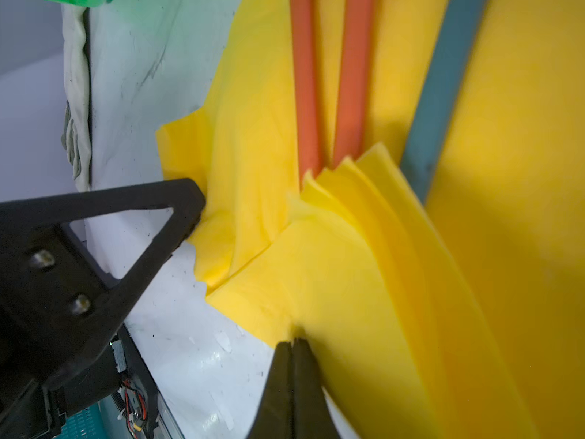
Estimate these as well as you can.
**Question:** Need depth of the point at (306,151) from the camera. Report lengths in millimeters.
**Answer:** 77 mm

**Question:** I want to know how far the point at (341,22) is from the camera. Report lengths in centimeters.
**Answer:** 6.4 cm

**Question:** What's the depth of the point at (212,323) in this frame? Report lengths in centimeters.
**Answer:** 15.1 cm

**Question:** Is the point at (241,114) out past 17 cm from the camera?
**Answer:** No

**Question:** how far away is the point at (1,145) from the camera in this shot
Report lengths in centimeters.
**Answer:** 40.2 cm

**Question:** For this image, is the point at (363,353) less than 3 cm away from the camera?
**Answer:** No

